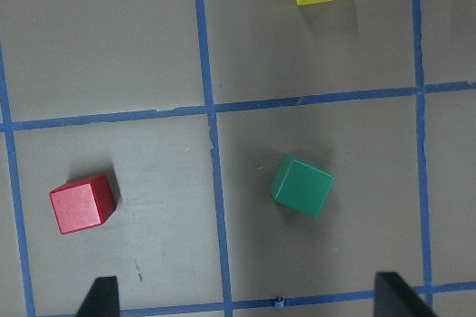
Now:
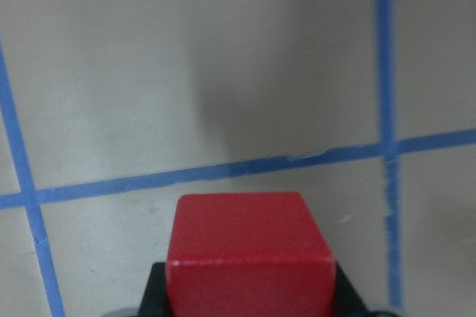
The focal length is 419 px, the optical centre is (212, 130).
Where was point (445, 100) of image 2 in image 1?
[287, 72]
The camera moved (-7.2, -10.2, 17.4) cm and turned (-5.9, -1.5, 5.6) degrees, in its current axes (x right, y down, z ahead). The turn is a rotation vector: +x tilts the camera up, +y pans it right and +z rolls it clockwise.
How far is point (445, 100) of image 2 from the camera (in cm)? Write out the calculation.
Same point in image 1: (287, 72)
Lens distortion: small
Without the rotation = (287, 72) rotated by (5.9, 1.5, -5.6) degrees = (292, 19)
Shift in x = 292 - 445 = -153 px
Pixels from centre = 292 - 212 = 80 px
Depth = (focal length * move right - pixels from centre * move ahead) / shift = (419 * (-7.2) - 80 * 17.4) / (-153) = (-3016.8 - 1392) / (-153) = -4408.8 / (-153) = 28.8 cm
